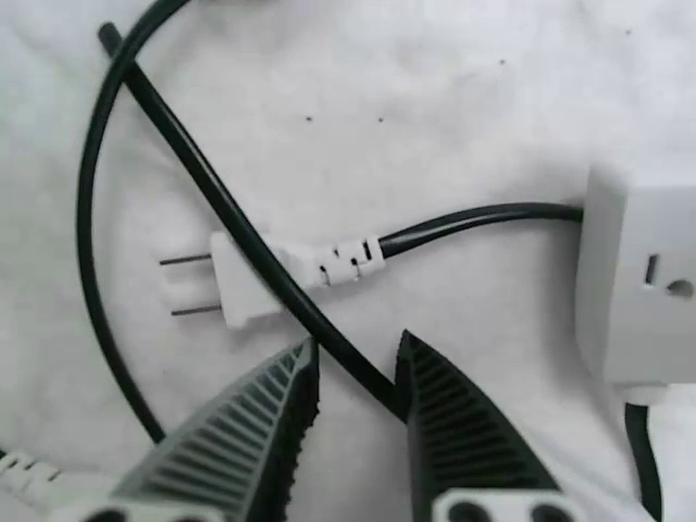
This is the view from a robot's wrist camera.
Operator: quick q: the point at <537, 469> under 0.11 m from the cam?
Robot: Yes
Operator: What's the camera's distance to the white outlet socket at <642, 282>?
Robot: 0.101 m from the camera.
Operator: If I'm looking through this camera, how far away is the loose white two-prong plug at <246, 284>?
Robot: It's 0.117 m away.
